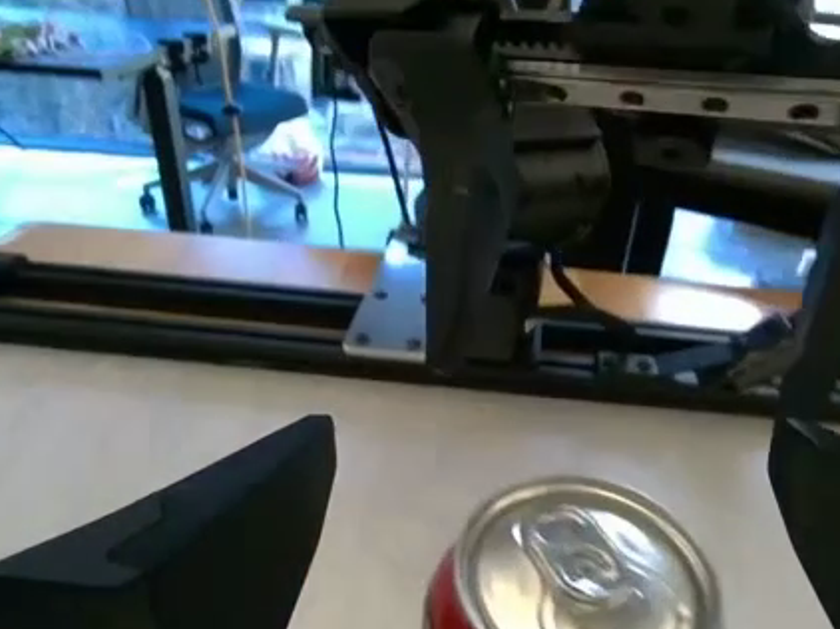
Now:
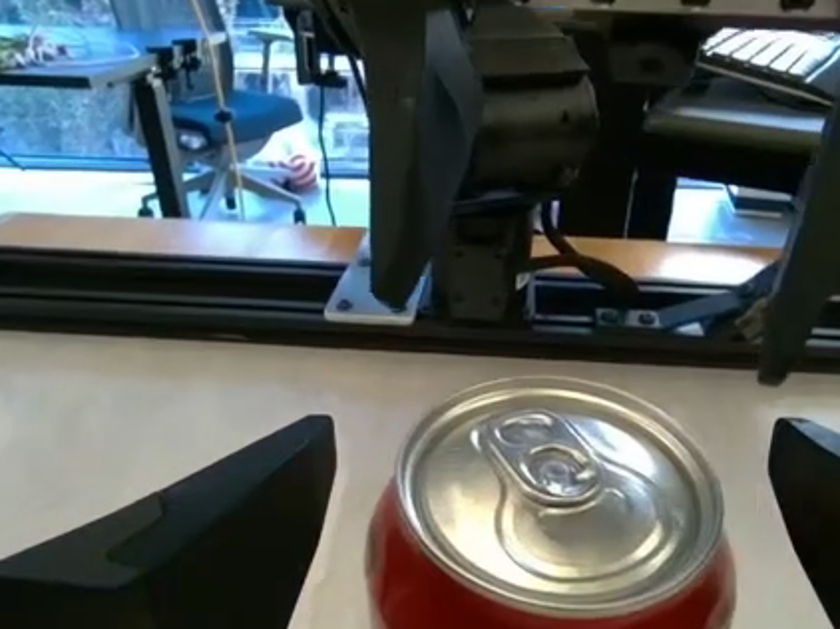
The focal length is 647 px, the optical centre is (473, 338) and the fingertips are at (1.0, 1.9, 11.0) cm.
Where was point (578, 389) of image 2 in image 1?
[605, 488]
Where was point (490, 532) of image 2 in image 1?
[534, 625]
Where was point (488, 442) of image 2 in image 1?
[530, 540]
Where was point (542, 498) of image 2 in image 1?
[576, 596]
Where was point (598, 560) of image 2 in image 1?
out of view
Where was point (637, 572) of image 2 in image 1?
out of view
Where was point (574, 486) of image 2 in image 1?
[602, 586]
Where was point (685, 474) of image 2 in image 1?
[693, 575]
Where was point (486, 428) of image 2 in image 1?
[527, 525]
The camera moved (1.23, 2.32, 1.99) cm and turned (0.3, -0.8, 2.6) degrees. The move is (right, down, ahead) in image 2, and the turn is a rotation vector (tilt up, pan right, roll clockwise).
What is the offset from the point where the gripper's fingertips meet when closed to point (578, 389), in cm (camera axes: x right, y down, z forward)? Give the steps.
In image 1: (605, 488)
Lens distortion: small
With the camera's turn undone = (605, 488) rotated by (-0.3, 0.8, -2.6) degrees = (621, 486)
Shift in y = 486 − 389 = 97 px
Pixels from centre = 486 − 338 = 148 px
Depth = (focal length × move down − pixels from centre × move ahead) / shift = (647 × 2.32 − 148 × 1.99) / 97 = (1501.04 − 294.52) / 97 = 1206.52 / 97 = 12.4 cm
Right of the camera = (x − centre x) × depth / focal length = (578 − 473) × 12.4 / 647 = 2.0 cm
Down from the camera = (y − centre y) × depth / focal length = (389 − 338) × 12.4 / 647 = 1.0 cm
Offset = (right, down, depth) − fingertips = (2.0, 1.0, 12.4) − (1.0, 1.9, 11.0) = (1.0, -0.9, 1.4) cm
Is that point where the fingertips would close? no
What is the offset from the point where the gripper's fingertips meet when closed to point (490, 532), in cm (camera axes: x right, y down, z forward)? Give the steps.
In image 1: (534, 625)
Lens distortion: small
With the camera's turn undone = (534, 625) rotated by (-0.3, 0.8, -2.6) degrees = (556, 626)
Shift in y = 626 − 532 = 94 px
Pixels from centre = 626 − 338 = 288 px
Depth = (focal length × move down − pixels from centre × move ahead) / shift = (647 × 2.32 − 288 × 1.99) / 94 = (1501.04 − 573.12) / 94 = 927.92 / 94 = 9.9 cm
Right of the camera = (x − centre x) × depth / focal length = (490 − 473) × 9.9 / 647 = 0.3 cm
Down from the camera = (y − centre y) × depth / focal length = (532 − 338) × 9.9 / 647 = 3.0 cm
Offset = (right, down, depth) − fingertips = (0.3, 3.0, 9.9) − (1.0, 1.9, 11.0) = (-0.7, 1.1, -1.1) cm
Is that point where the fingertips would close? yes
